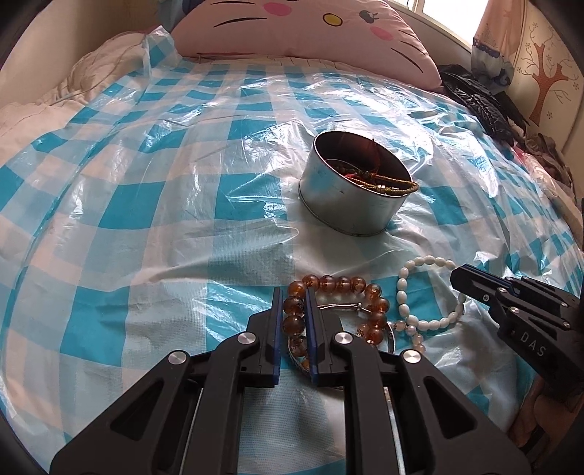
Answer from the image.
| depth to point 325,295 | 14cm |
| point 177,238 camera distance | 15cm |
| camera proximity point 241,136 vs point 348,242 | point 348,242 |
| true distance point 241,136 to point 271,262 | 16cm |
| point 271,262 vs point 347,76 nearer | point 271,262 |
